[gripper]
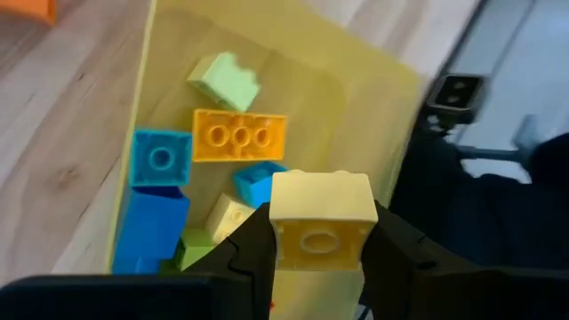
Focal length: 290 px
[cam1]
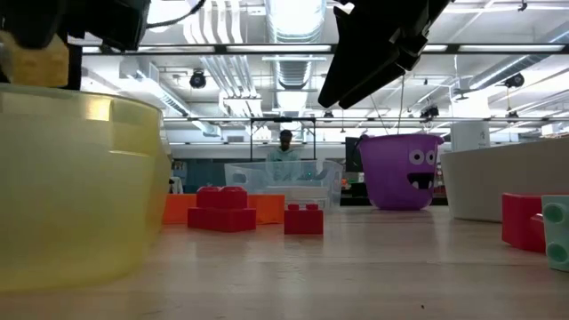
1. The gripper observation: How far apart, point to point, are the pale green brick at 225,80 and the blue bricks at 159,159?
approx 2.3 inches
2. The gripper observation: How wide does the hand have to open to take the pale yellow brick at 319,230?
Just about 1.2 inches.
